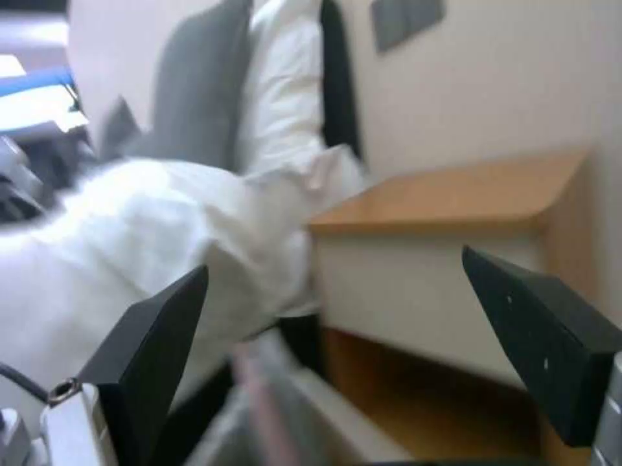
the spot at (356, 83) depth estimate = 84.9 cm
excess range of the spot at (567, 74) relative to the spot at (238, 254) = 9.4 cm
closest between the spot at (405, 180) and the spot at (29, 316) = The spot at (29, 316)
